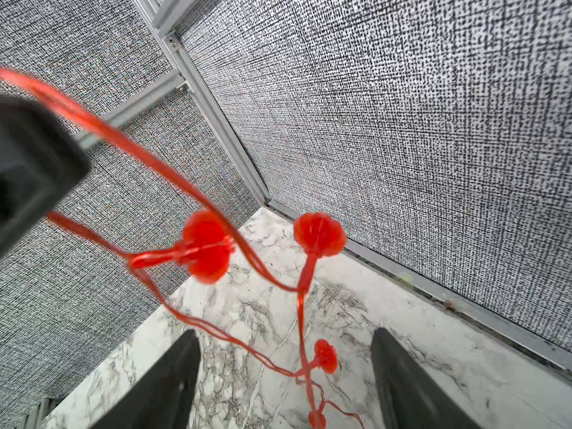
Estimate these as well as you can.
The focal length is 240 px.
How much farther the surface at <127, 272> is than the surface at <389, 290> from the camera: 22.0 centimeters.
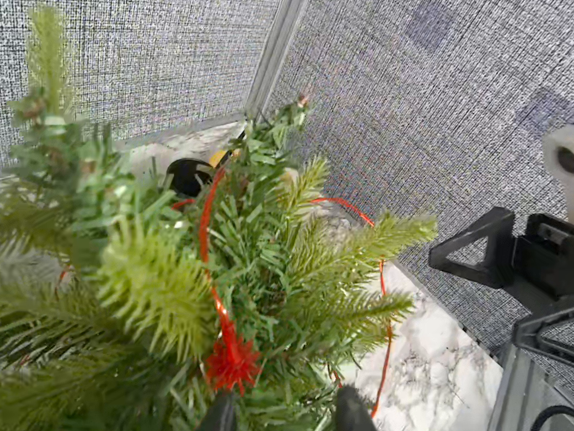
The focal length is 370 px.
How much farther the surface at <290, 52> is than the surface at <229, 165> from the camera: 66.3 centimeters.
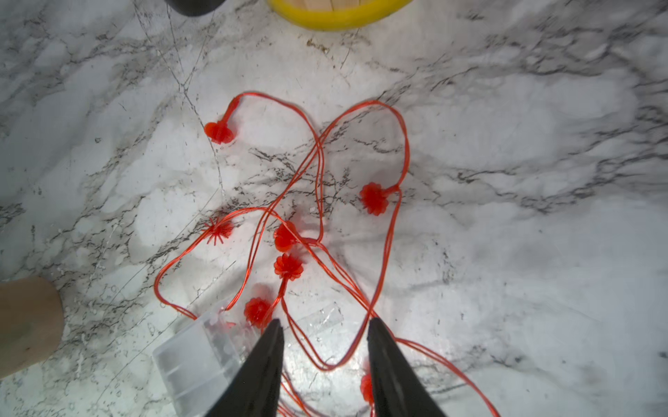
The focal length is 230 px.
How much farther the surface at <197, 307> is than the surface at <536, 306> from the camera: 5.1 centimeters.
